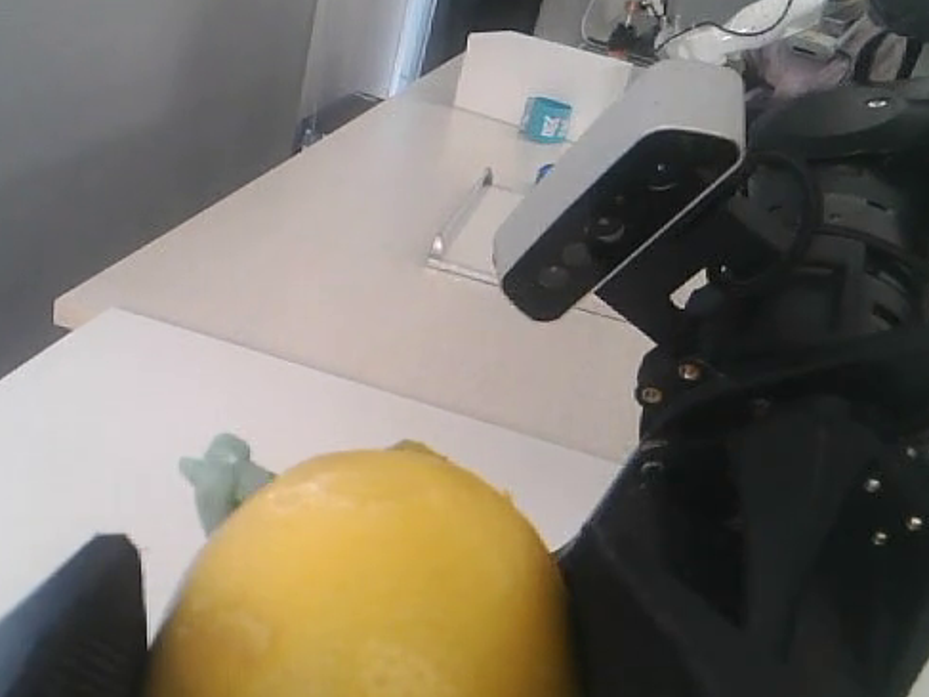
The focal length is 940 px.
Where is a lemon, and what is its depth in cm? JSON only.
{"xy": [369, 667], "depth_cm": 9.7}
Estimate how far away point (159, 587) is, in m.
0.51
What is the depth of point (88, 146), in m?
1.32
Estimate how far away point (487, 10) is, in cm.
368.8
